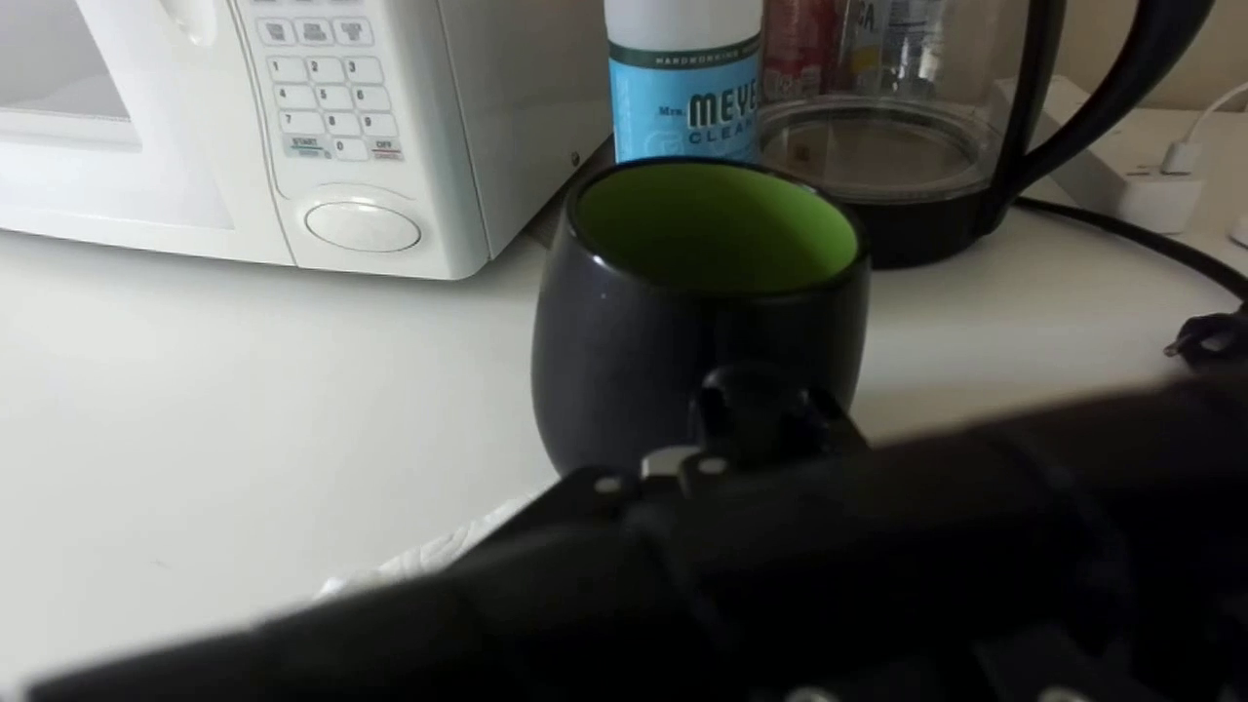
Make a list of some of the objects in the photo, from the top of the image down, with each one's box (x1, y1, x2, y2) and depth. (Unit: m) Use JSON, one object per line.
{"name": "white microwave", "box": [0, 0, 611, 280], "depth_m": 0.325}
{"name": "glass electric kettle", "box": [760, 0, 1215, 268], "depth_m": 0.444}
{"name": "beverage can", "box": [763, 0, 839, 102], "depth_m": 0.556}
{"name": "blue cleaner bottle", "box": [605, 0, 763, 163], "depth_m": 0.273}
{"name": "beverage can", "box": [847, 0, 948, 97], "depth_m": 0.511}
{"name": "white power strip", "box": [992, 76, 1204, 234], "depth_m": 0.407}

